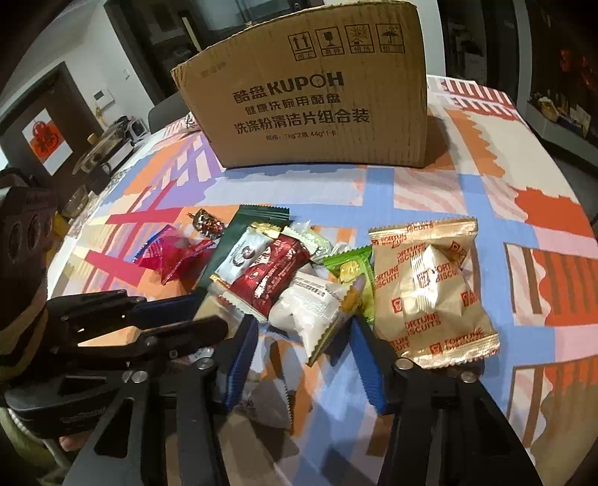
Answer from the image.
- How far away from the viewer does the white packet at column 310, row 318 sit?
[A] 23 cm
[B] 11 cm
- B
- At what distance from the camera does the spot at column 428, row 313 appear?
[A] 3 cm
[B] 5 cm
[C] 9 cm
[D] 1 cm
- C
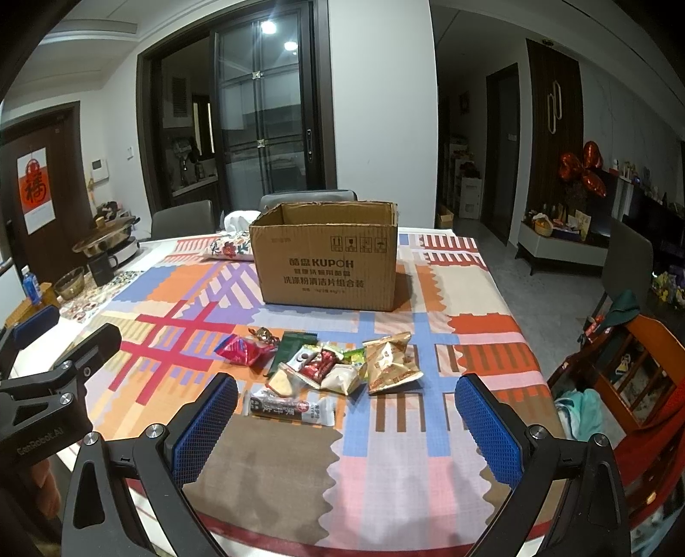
- How far away from the viewer does the dark green packet at column 293, row 348 sit?
[A] 21 cm
[B] 12 cm
[C] 36 cm
- C
- At what distance from the camera does the spot at column 283, row 294 appear?
[A] 84 cm
[B] 46 cm
- B
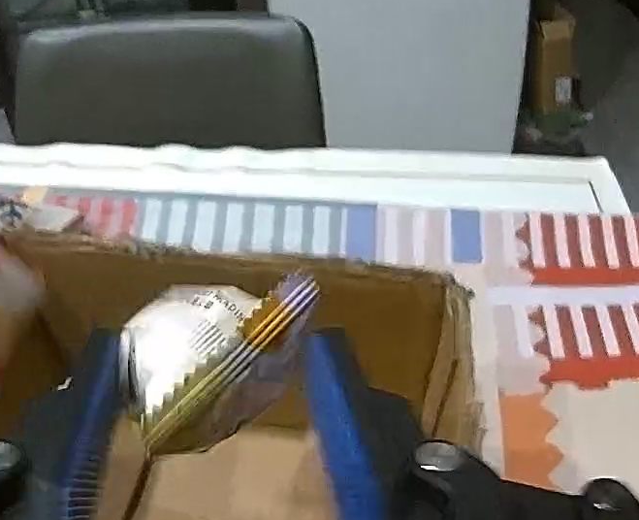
- How far away from the viewer does the spot at column 277, row 26 sit?
[A] 60 cm
[B] 43 cm
[C] 31 cm
[D] 84 cm
- A
- At what distance from the camera does the spot at column 581, row 359 appear?
[A] 167 cm
[B] 40 cm
[C] 341 cm
[D] 82 cm
- B
